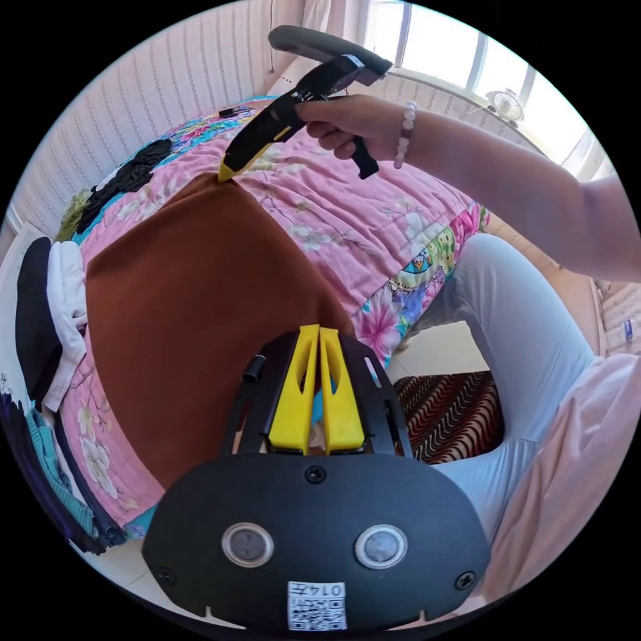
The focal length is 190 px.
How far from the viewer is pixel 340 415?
0.070 m

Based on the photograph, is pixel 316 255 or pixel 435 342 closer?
pixel 316 255

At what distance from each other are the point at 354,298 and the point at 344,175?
31.9 cm

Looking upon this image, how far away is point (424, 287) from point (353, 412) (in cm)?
37.6

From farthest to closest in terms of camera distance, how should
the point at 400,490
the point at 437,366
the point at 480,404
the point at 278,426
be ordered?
the point at 437,366, the point at 480,404, the point at 278,426, the point at 400,490

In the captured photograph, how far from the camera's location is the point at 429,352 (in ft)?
3.083

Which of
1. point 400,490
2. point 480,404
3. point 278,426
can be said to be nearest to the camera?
point 400,490

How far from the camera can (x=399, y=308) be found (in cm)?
33.5

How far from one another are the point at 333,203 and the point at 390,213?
114 mm

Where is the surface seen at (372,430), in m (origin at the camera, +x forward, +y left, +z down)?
(0.064, -0.019, 0.039)

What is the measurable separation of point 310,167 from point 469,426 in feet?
2.191

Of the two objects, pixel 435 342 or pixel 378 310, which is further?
pixel 435 342

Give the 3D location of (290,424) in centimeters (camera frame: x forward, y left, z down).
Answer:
(6.5, 1.2, 3.7)

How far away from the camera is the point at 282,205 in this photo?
1.057 feet

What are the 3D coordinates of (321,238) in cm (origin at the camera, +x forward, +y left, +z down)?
(29.1, 0.4, -14.7)

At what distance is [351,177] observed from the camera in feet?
1.148

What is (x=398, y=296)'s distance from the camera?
0.316m

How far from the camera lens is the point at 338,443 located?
0.061m

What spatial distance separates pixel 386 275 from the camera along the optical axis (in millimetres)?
293

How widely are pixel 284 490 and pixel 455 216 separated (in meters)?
0.579

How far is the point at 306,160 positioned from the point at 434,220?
34.2 centimetres

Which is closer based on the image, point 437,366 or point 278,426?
point 278,426

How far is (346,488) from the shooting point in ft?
0.138
